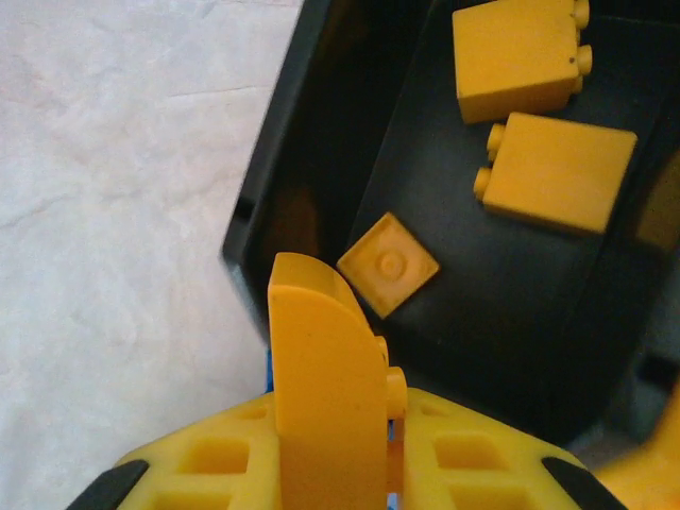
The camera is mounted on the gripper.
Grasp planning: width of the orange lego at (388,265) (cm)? Around 3 centimeters across.
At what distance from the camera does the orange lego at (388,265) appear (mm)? Estimated at 176 millimeters.
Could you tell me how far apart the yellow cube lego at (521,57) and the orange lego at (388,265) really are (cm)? Best guess: 9 centimeters.
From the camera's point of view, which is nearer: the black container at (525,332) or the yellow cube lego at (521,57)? The yellow cube lego, it seems.
